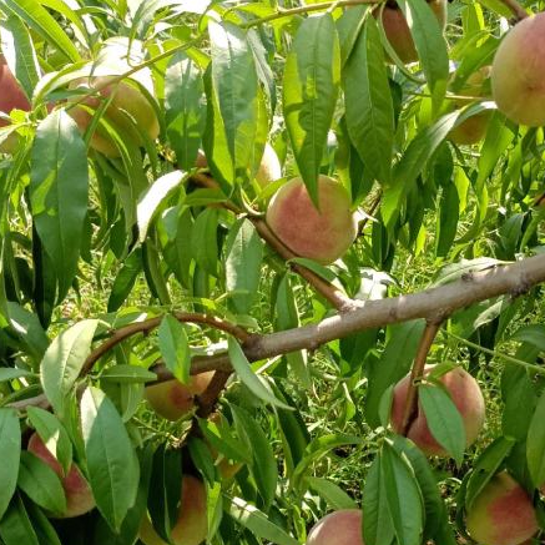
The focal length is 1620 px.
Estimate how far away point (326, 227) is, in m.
1.104
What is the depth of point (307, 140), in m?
0.991
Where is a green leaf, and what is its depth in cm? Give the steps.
Pixel: (311, 94)
Edge pixels: (312, 198), (317, 14)
Size in pixels = √((317 − 312)² + (198 − 14)²) = 184 px
Real size ≈ 11.3 cm
Distance = focal length × real size / size in pixels = 1620 × 11.3 / 184 = 99.5 cm
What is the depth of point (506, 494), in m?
1.187
